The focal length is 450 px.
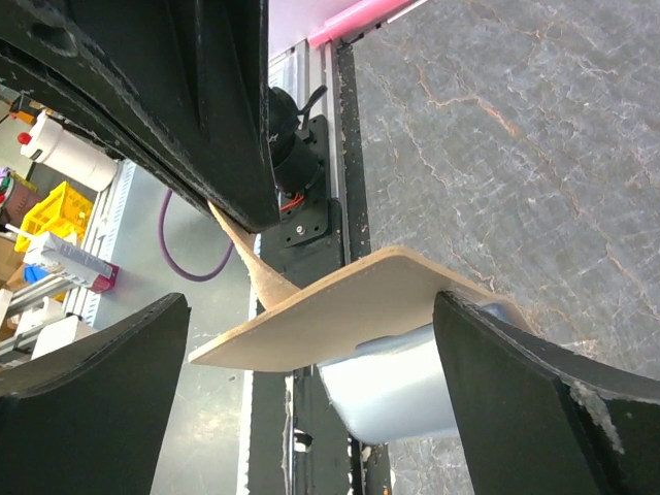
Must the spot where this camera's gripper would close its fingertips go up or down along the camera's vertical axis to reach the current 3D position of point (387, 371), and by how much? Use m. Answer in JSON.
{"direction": "down", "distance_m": 0.029}

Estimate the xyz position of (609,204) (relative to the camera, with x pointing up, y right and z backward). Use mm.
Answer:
(34, 225, -364)

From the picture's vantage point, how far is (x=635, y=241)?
34.1cm

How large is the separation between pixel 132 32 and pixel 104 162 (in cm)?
91.3

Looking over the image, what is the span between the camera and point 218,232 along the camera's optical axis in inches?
24.79

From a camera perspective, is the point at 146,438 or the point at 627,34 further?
the point at 627,34

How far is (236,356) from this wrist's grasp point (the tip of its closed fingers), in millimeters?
46

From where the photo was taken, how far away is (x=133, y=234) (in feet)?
2.52

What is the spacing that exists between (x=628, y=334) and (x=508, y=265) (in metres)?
0.10

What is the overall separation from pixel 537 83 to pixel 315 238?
28.3 cm

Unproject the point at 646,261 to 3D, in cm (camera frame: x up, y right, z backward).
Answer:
(-1.0, 23.2, -33.2)

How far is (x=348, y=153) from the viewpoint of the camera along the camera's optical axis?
0.56m

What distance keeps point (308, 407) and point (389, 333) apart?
0.935 ft

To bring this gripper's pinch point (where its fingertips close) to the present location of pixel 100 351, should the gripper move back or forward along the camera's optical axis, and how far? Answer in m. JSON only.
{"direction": "back", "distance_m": 0.059}

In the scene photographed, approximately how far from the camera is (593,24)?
45.1 centimetres

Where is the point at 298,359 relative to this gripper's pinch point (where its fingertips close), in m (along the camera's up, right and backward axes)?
(-0.028, -0.007, -0.034)

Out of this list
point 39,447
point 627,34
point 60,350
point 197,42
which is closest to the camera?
point 39,447

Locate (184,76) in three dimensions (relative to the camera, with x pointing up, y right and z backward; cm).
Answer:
(4.9, -4.2, -12.7)

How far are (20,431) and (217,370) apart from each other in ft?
1.54

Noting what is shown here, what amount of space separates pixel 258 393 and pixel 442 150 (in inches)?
12.76

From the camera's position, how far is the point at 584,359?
9.1cm

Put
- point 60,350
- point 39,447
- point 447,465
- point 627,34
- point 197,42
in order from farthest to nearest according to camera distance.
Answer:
point 627,34
point 447,465
point 197,42
point 60,350
point 39,447

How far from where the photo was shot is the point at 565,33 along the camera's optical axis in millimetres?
465

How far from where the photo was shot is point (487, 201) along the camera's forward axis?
16.78 inches

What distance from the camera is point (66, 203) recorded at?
105.70 inches

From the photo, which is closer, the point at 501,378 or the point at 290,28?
the point at 501,378

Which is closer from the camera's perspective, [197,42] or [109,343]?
[109,343]
